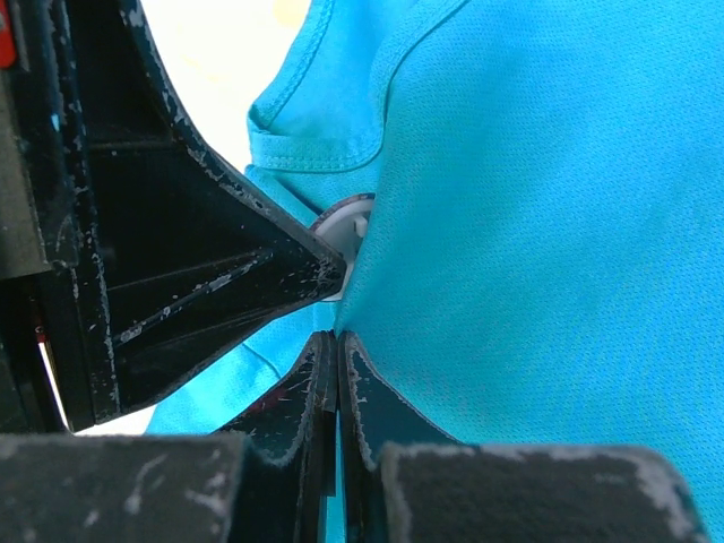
- depth order pixel [432, 87] vs pixel [153, 120] - farther: Pixel [432, 87]
- the clothing seen at [604, 227] distance to camera: 5.9 inches
- pixel [689, 275] depth value: 5.7 inches
